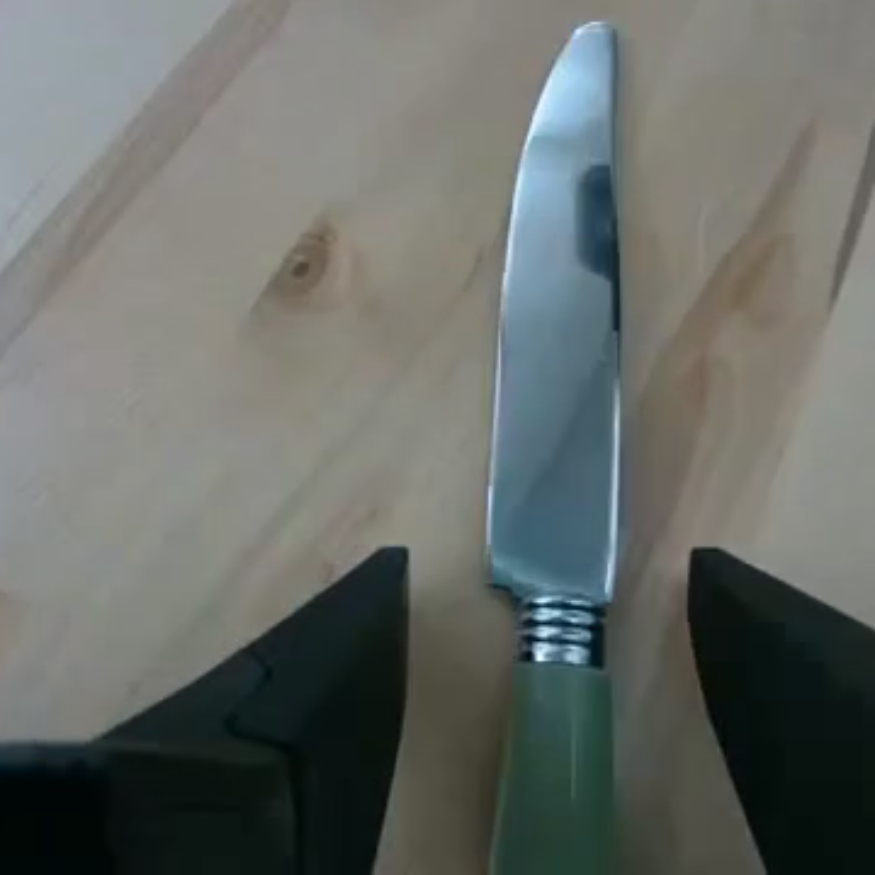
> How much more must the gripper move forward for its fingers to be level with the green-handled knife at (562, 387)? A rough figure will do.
2 centimetres ahead.
